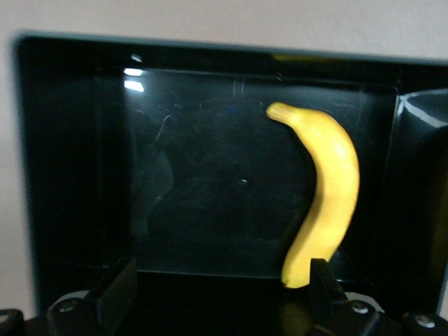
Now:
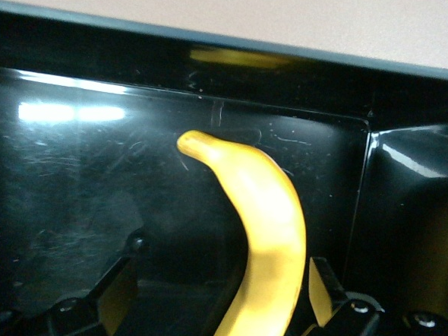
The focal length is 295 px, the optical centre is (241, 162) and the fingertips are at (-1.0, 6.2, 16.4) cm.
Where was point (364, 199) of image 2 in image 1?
[394, 143]
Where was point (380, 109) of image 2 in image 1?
[406, 79]
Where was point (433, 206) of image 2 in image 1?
[440, 144]
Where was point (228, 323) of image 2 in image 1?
[305, 233]
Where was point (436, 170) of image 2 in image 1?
[444, 121]
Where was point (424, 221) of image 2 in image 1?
[434, 154]
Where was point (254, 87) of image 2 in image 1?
[317, 72]
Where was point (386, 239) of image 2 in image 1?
[410, 168]
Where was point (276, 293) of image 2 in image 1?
[337, 215]
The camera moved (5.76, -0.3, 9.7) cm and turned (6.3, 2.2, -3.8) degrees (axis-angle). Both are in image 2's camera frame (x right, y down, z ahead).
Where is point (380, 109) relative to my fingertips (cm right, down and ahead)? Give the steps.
In image 1: (406, 79)
Lens distortion: small
With the camera's turn undone = (406, 79) rotated by (-6.3, -2.2, 3.8) degrees = (392, 125)
Shift in y = 125 - 109 = 16 px
Pixels from centre = 125 - 162 = -37 px
Depth = (focal length * move down - pixels from centre * move ahead) / shift = (295 * (-0.3) - (-37) * 9.7) / 16 = (-88.5 - (-358.9)) / 16 = 270.4 / 16 = 16.9 cm
Right of the camera = (x - centre x) * depth / focal length = (380 - 241) * 16.9 / 295 = 8.0 cm
Down from the camera = (y - centre y) * depth / focal length = (109 - 162) * 16.9 / 295 = -3.0 cm
Offset = (right, down, depth) - fingertips = (8.0, -3.0, 16.9) - (-1.0, 6.2, 16.4) = (9.0, -9.2, 0.5) cm
Between the fingers? no
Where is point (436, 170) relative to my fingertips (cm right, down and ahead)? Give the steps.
In image 1: (444, 121)
Lens distortion: small
With the camera's turn undone = (444, 121) rotated by (-6.3, -2.2, 3.8) degrees = (428, 167)
Shift in x = 428 - 436 = -8 px, too small to triangulate
Estimated depth ~ 15.1 cm
Right of the camera = (x - centre x) * depth / focal length = (436 - 241) * 15.1 / 295 = 10.0 cm
Down from the camera = (y - centre y) * depth / focal length = (170 - 162) * 15.1 / 295 = 0.4 cm
Offset = (right, down, depth) - fingertips = (10.0, 0.4, 15.1) - (-1.0, 6.2, 16.4) = (11.0, -5.8, -1.3) cm
Between the fingers? no
